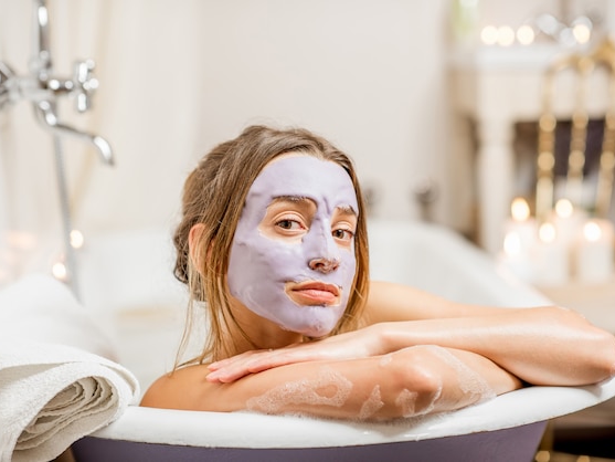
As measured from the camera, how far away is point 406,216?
3184mm

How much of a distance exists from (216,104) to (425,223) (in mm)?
778

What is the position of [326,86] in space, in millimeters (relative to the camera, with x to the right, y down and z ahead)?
(59, -455, 3050)

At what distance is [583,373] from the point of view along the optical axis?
3.83 ft

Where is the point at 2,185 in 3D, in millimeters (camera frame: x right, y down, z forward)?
(-535, -80, 1686)

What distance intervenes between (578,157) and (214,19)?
1.19m

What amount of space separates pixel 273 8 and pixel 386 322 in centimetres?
188

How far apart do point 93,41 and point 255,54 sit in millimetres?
764

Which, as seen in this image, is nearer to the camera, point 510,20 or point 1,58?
point 1,58

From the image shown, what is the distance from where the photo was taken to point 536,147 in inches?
123

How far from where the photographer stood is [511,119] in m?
2.63

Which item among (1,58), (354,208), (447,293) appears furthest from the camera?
(447,293)

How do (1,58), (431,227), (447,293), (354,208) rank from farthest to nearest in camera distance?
(431,227) > (447,293) > (1,58) > (354,208)

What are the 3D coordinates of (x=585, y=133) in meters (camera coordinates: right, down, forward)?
(0.86, -0.30, 3.00)

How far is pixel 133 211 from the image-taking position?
2553 mm

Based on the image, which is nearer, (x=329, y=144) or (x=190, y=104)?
(x=329, y=144)

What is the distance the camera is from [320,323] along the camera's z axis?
113cm

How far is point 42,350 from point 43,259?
79cm

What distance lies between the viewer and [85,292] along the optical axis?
2130 millimetres

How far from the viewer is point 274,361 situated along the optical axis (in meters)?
1.12

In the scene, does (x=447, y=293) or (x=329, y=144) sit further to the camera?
(x=447, y=293)

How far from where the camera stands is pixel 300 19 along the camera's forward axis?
3014mm

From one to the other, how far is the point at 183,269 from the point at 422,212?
6.59 feet
